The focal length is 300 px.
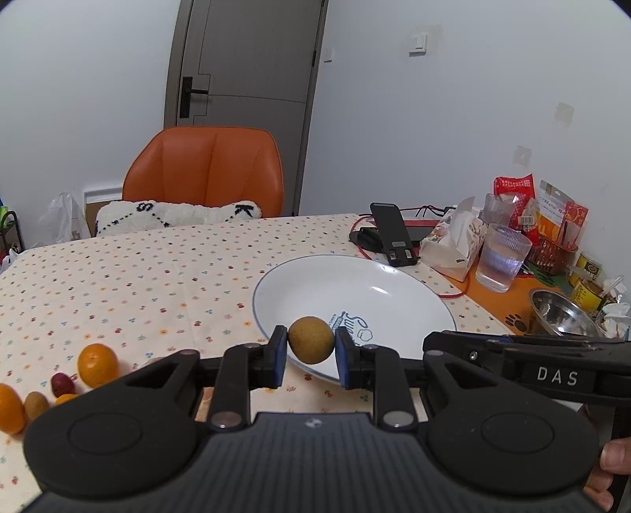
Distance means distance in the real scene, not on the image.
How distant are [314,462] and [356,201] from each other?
56.70 inches

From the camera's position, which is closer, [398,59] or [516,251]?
[516,251]

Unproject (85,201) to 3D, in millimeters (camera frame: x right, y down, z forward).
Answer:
(-1279, -352, 1254)

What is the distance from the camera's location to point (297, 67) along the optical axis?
1.487 metres

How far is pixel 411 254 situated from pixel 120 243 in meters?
0.487

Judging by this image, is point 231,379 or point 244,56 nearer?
point 231,379

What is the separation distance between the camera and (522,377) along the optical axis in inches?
3.81

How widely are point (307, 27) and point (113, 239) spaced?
5.661 ft

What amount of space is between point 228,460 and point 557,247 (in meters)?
0.768

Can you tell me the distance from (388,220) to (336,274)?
18.0 cm

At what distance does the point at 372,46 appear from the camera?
3.648 feet

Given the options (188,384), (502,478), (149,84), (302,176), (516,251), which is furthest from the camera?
(302,176)

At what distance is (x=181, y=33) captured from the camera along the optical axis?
42.49 inches

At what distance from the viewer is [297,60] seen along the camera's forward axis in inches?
57.55

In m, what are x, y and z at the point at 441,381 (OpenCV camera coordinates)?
(0.037, 0.034, 0.074)

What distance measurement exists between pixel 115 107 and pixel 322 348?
1.688 meters

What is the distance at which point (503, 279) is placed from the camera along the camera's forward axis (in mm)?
424

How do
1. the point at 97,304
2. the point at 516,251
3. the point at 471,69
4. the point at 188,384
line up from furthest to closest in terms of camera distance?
the point at 471,69 > the point at 516,251 > the point at 97,304 > the point at 188,384

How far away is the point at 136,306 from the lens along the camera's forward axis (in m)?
0.284

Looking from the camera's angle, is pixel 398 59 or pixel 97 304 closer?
pixel 97 304

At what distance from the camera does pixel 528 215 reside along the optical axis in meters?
0.549

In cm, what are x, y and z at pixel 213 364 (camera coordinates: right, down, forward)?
(-3.6, 3.6, 9.7)

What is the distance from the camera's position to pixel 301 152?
5.885 feet
